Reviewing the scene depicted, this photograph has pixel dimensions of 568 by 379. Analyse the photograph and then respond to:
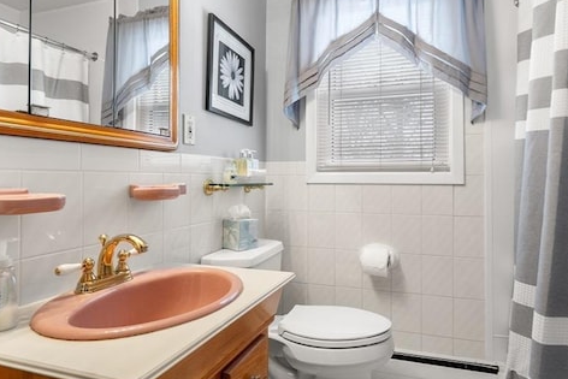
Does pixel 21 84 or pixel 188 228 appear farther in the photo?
pixel 188 228

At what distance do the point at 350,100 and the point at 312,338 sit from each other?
4.16ft

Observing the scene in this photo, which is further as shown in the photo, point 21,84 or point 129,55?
point 129,55

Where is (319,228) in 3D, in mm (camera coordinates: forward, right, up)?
(1978, 214, -223)

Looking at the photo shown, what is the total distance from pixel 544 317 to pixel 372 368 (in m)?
0.72

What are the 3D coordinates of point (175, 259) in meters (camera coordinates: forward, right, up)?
(1.34, -0.40, -0.26)

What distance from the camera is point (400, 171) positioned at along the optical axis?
1.82 m

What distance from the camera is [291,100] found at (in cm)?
193

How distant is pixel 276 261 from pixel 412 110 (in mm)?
1084

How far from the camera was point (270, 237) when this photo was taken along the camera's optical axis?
2097 millimetres

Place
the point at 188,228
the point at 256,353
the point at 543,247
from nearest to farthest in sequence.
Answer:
the point at 543,247
the point at 256,353
the point at 188,228

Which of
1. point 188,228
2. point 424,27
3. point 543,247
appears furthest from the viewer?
point 424,27

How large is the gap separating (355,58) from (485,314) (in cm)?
154

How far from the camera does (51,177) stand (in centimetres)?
92

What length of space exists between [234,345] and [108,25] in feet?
3.26

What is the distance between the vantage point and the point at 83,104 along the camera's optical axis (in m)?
1.01

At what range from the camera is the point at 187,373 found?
0.68 metres

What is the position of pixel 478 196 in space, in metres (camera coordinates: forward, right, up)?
(1.67, 1.00, -0.04)

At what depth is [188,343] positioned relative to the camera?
645 millimetres

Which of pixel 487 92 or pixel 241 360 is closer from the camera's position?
pixel 241 360

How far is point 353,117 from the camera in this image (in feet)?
6.29

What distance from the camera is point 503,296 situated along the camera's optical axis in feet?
5.28

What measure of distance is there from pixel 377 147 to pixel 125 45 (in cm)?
128
